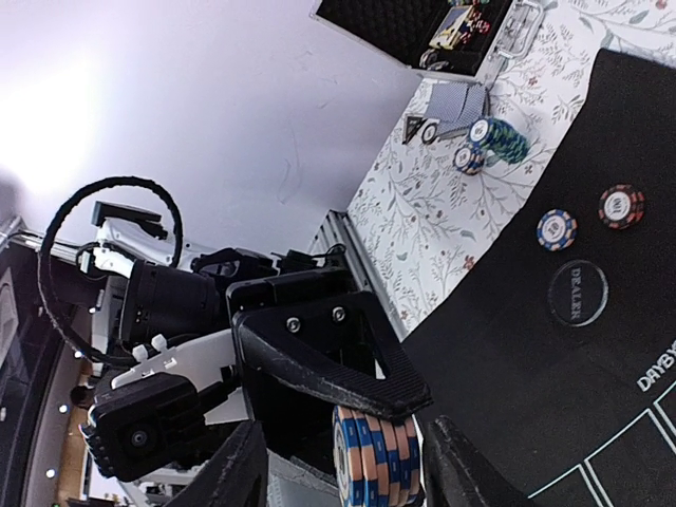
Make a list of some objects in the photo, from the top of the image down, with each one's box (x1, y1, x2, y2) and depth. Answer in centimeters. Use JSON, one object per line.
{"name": "open black case", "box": [312, 0, 544, 88], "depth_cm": 56.3}
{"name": "black poker mat", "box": [405, 51, 676, 507], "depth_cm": 23.4}

